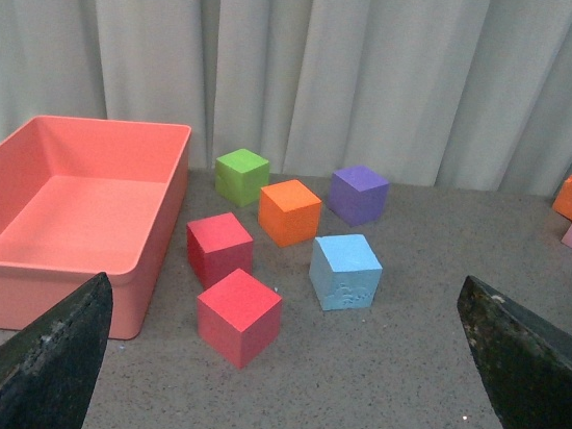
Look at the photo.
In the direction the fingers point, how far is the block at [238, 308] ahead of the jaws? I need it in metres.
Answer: 0.213 metres
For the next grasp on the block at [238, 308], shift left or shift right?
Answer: Left
